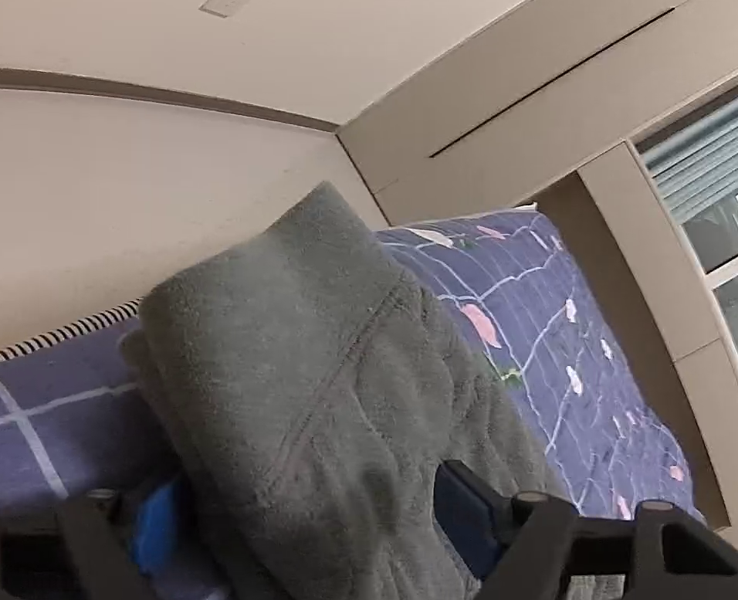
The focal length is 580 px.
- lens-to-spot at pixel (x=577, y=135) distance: 1.71 metres.
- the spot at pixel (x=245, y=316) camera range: 0.14 metres.
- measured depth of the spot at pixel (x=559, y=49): 1.68 metres.
